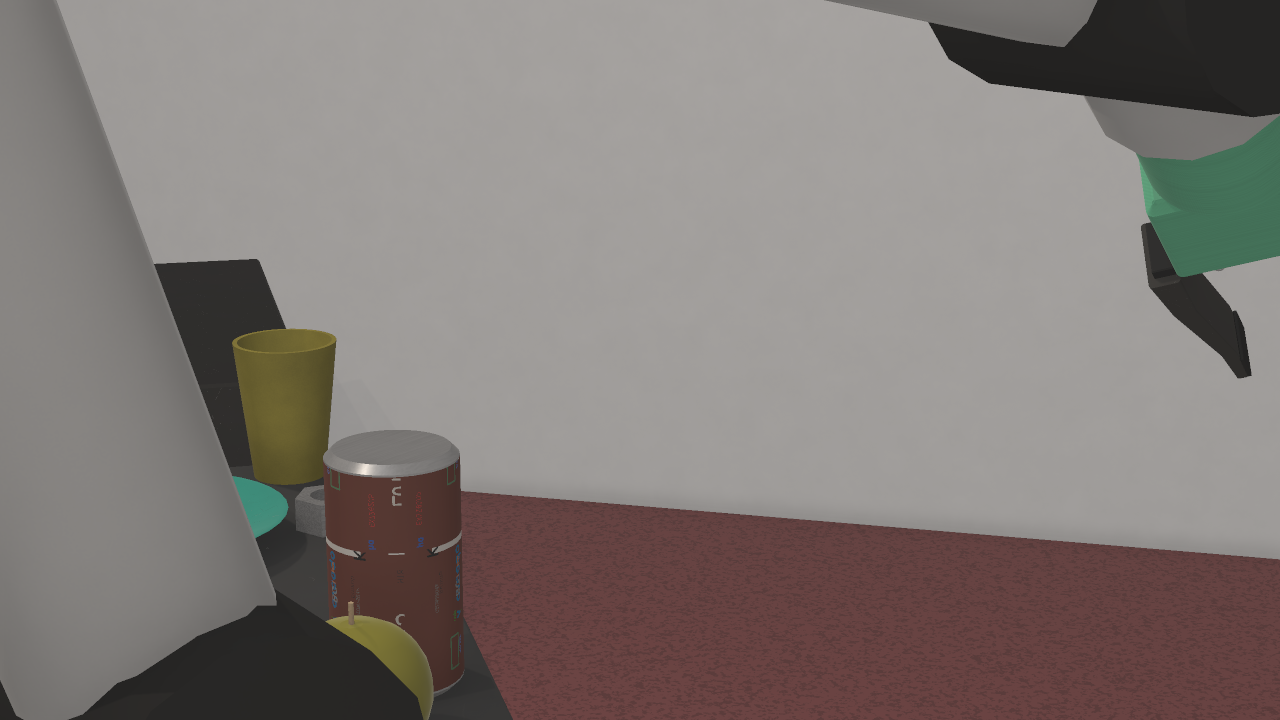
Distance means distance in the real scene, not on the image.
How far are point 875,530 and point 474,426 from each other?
803 mm

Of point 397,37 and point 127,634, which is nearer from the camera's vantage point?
point 127,634

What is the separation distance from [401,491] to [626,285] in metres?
2.77

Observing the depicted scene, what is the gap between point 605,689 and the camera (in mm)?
2959

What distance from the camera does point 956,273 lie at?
3.53 meters

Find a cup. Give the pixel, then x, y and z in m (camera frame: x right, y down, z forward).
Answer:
[286, 401], at (-0.228, 0.027, 1.265)

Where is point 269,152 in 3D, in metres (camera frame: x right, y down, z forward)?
(-0.715, -0.401, 3.794)

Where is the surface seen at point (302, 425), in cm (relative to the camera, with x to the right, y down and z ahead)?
(-21.9, 4.2, 127.5)

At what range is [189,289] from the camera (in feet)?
9.61

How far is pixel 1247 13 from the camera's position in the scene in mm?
570

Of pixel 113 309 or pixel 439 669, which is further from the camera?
pixel 439 669

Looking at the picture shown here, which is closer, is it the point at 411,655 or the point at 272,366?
the point at 411,655

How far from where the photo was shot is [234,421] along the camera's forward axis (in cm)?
242.7

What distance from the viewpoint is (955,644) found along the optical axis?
3131 mm

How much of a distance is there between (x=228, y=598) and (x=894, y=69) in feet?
10.04

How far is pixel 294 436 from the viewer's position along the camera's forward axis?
1275 mm

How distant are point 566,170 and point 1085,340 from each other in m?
1.00

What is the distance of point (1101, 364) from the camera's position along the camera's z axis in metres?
3.50
